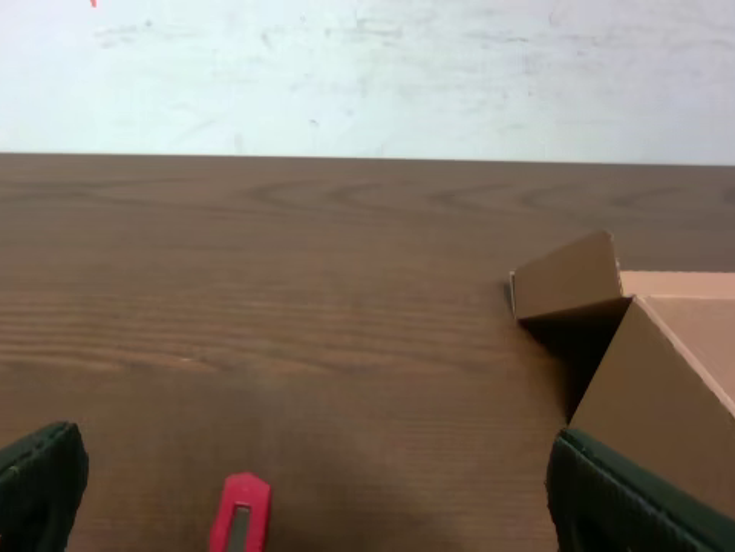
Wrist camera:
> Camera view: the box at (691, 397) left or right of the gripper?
Right
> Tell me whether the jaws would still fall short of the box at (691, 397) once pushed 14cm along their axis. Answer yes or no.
No
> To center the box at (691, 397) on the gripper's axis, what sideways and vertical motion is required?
Right: 15.6cm; down: 6.1cm
